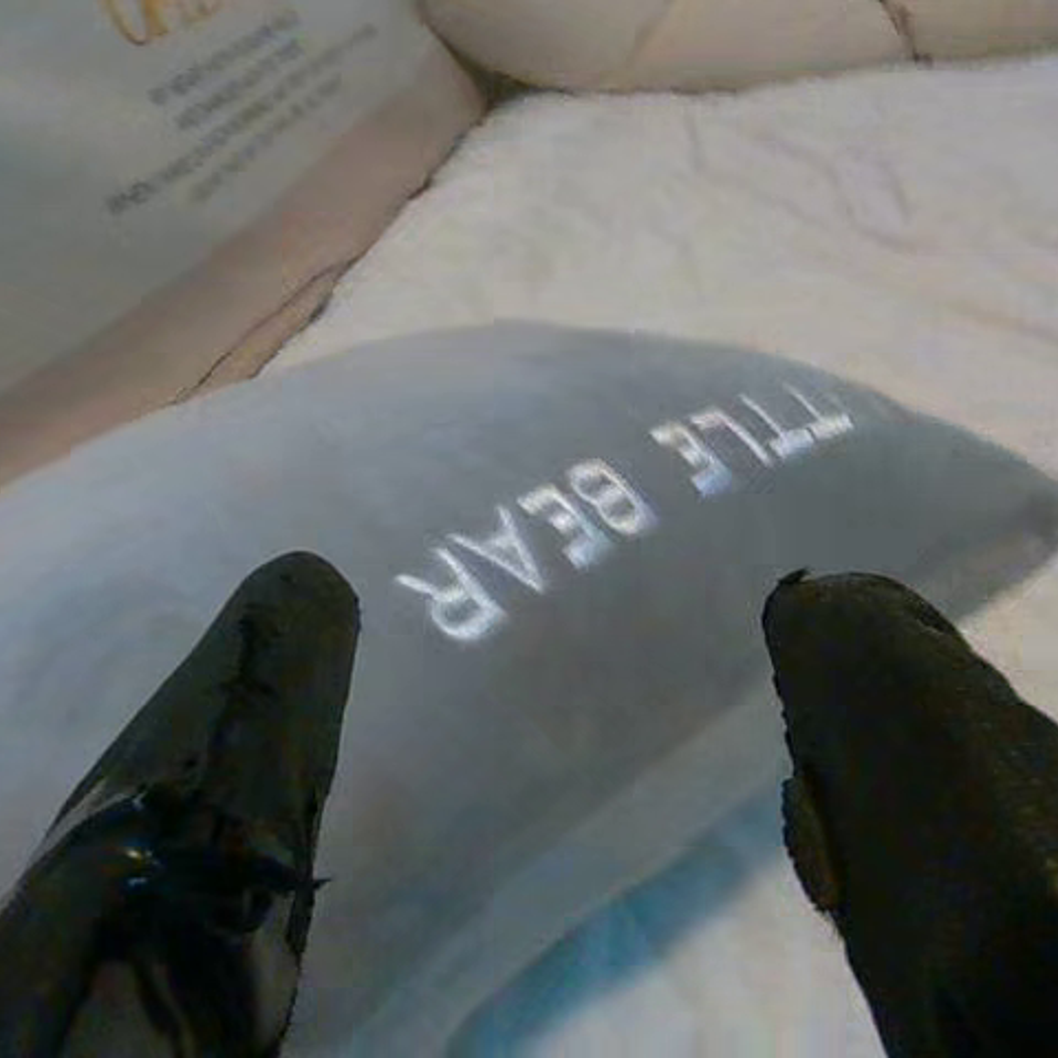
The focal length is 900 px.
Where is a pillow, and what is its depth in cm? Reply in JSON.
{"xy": [622, 45], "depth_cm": 94.4}
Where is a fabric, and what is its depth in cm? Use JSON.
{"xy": [962, 241], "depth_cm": 60.7}
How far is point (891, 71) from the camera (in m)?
0.90
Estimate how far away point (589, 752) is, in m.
0.19
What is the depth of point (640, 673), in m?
0.20
